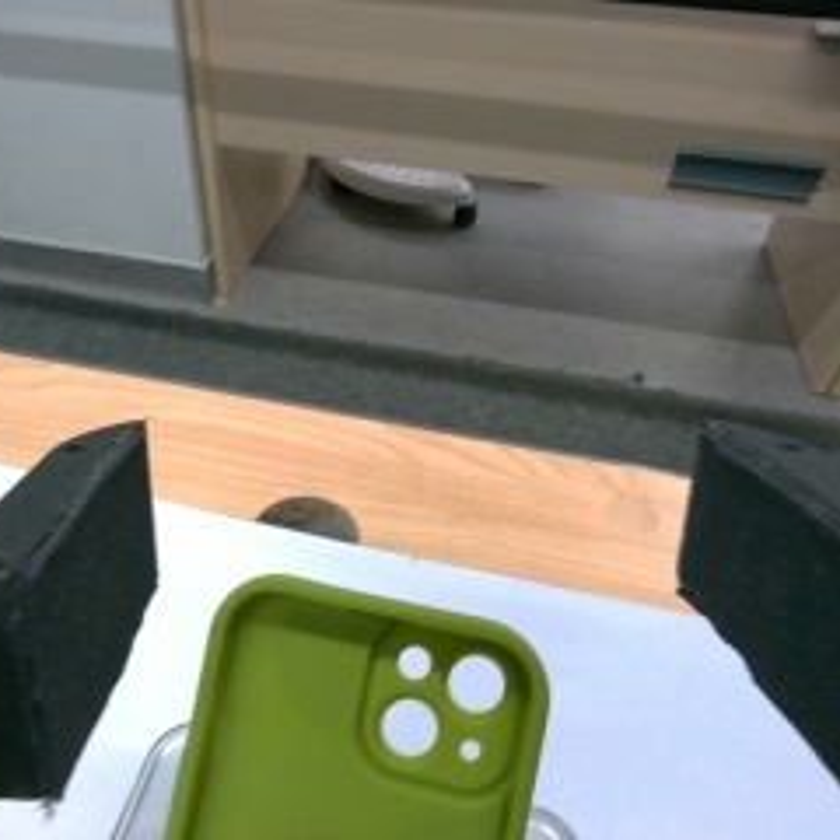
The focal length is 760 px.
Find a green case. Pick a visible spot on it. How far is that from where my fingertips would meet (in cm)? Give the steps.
Where the fingertips would meet: pixel (411, 463), depth ≈ 11.2 cm
Green case: pixel (372, 708), depth ≈ 17.3 cm
Forward = object depth - fingertip depth = 17.3 - 11.2 = 6.1 cm
Right of the fingertips ≈ -0.4 cm
Down from the fingertips ≈ 6.0 cm
Distance = sqrt(forward^2 + right^2 + down^2) = sqrt(6.1^2 + (-0.4)^2 + 6.0^2) = 8.6 cm
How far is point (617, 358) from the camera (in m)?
1.466
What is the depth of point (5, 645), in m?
0.065
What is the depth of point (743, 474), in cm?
8.8
